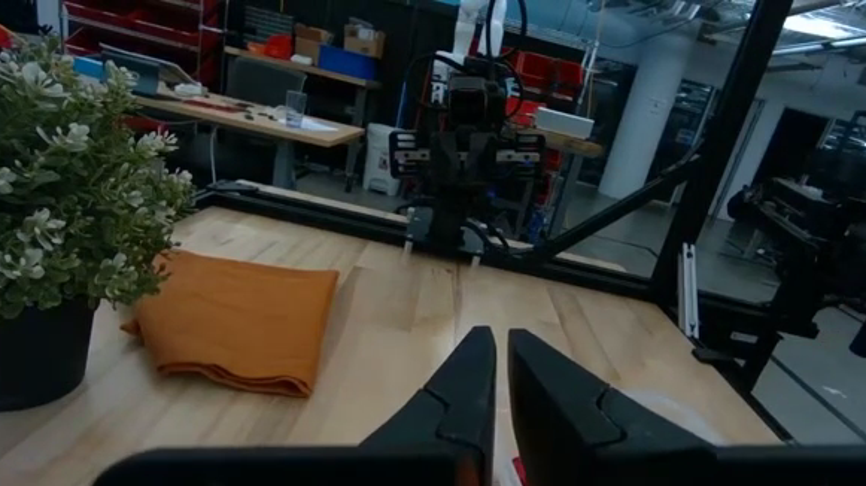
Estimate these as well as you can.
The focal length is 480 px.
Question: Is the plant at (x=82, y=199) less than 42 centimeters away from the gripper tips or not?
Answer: Yes.

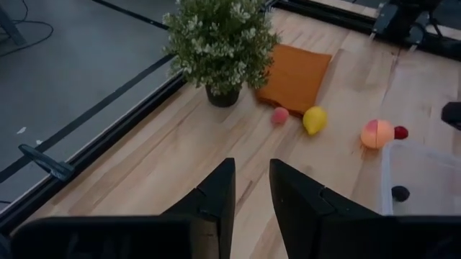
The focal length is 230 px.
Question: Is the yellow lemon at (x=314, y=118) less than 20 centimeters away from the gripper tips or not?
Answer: No.

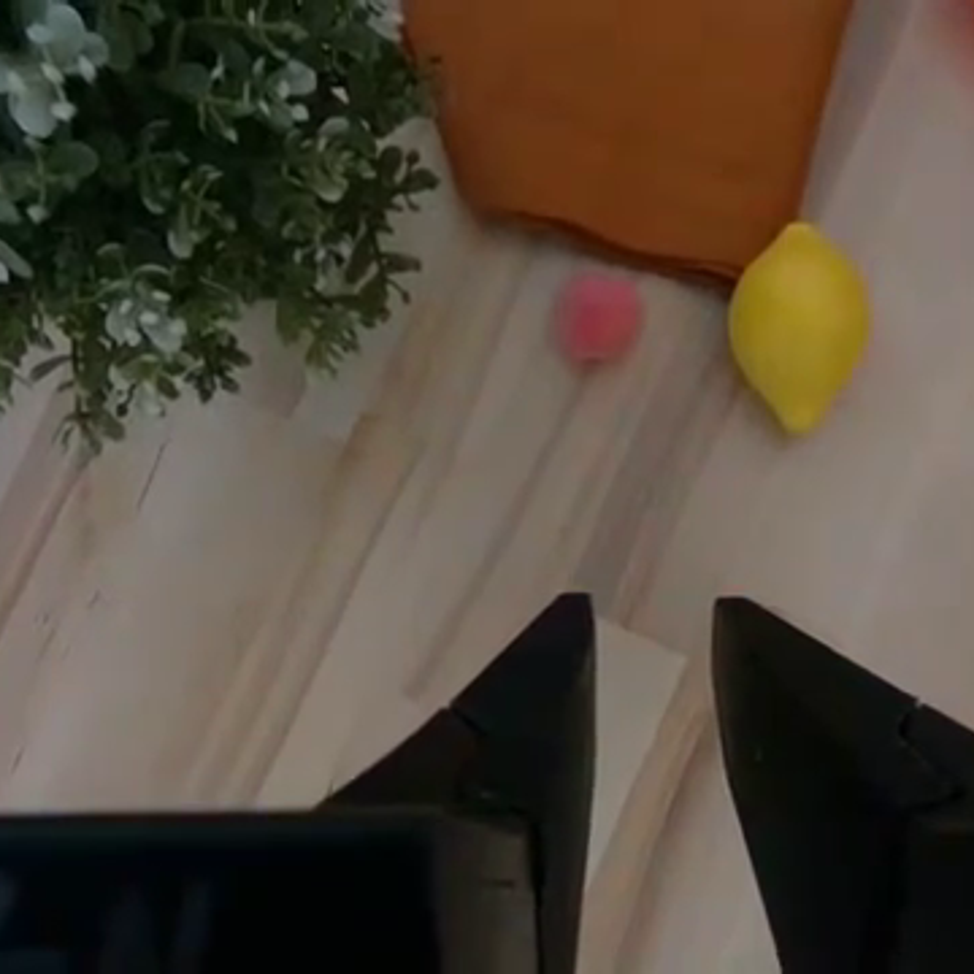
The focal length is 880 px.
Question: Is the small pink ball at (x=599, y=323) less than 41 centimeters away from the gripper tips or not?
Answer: Yes.

